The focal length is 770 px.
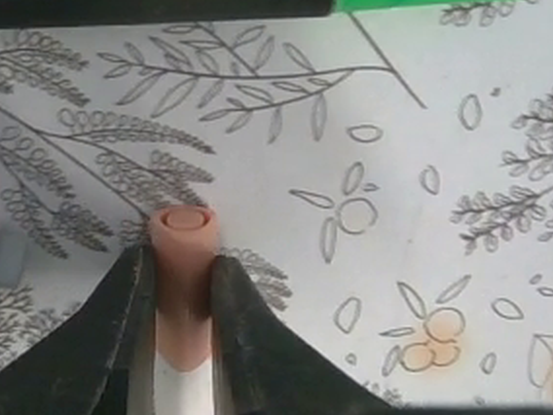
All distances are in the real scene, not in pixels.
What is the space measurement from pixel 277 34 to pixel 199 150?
0.026 meters

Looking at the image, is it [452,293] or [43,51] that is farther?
[452,293]

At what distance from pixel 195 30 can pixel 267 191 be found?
35mm

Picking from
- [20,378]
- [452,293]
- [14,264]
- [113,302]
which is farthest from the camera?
[452,293]

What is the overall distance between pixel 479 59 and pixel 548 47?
13mm

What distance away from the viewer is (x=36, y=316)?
0.491 ft

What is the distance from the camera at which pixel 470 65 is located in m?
0.144

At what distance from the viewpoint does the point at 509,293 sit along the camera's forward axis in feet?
0.568

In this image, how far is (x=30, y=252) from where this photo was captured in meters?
0.143

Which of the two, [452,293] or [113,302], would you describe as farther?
[452,293]

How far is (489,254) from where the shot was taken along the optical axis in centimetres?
16.7

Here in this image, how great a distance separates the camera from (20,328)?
0.150m

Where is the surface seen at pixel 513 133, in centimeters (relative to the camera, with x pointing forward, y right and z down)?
(15.4, 4.5, -1.4)

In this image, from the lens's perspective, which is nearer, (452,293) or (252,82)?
(252,82)

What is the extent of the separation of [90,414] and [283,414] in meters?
0.019

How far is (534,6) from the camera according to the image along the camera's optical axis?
14.2cm

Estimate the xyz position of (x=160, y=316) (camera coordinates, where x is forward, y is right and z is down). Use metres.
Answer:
(0.146, -0.022, 0.021)

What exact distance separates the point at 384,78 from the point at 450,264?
0.046m

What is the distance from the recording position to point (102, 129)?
0.134 meters

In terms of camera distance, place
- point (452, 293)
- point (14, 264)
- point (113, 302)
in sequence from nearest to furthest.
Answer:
point (113, 302) → point (14, 264) → point (452, 293)

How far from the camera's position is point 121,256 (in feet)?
0.463

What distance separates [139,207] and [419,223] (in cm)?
5.7

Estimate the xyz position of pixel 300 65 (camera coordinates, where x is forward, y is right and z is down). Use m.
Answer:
(0.137, 0.004, -0.025)
